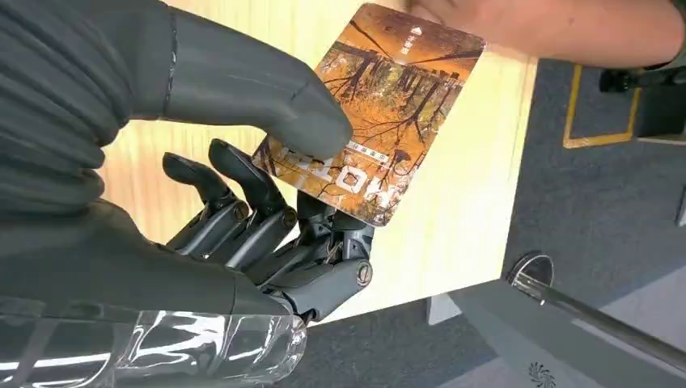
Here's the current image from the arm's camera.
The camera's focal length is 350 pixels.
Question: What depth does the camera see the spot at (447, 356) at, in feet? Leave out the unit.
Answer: 5.6

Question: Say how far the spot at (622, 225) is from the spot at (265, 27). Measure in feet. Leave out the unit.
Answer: 9.2

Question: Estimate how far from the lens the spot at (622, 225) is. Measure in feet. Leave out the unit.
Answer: 7.5

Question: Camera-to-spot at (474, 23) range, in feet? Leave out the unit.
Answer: 1.1

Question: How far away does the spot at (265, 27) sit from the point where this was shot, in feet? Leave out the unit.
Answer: 0.8

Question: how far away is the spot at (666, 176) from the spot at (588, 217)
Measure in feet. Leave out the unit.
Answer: 3.1

